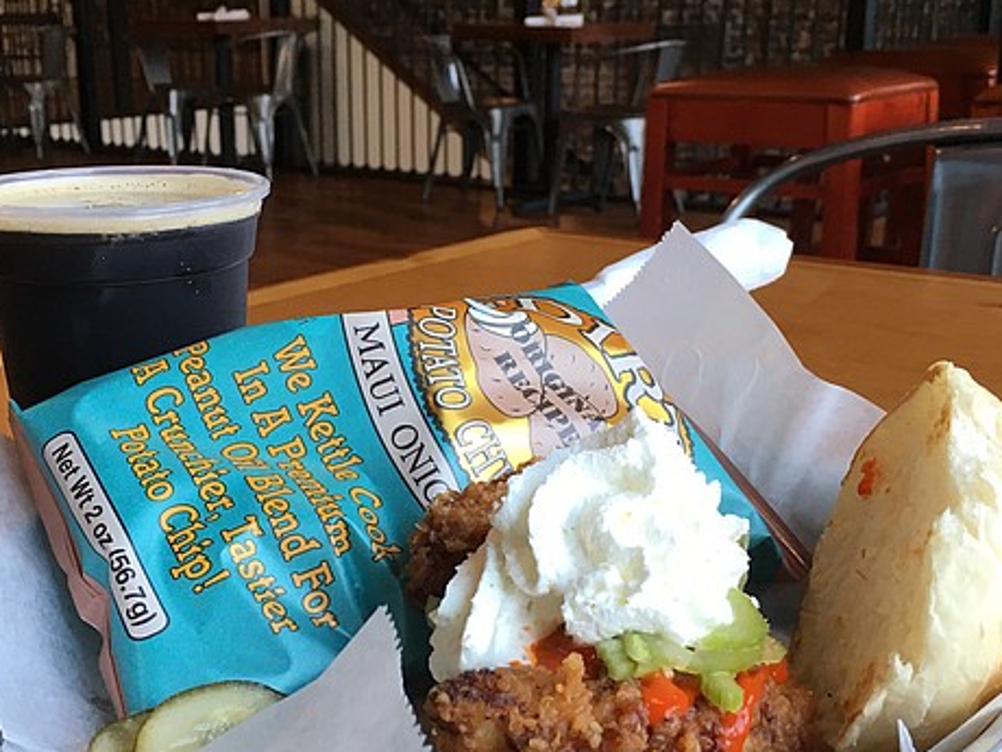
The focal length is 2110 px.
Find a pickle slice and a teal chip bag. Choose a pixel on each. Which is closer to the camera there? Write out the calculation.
Pickle slice: pixel (197, 722), depth ≈ 50.6 cm
Teal chip bag: pixel (308, 476), depth ≈ 55.7 cm
Depths: 50.6 < 55.7
Closer: pickle slice
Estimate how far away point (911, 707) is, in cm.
48.9
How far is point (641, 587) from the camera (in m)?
0.484
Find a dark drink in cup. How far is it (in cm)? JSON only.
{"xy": [110, 264], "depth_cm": 60.1}
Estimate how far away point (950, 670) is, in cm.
49.1
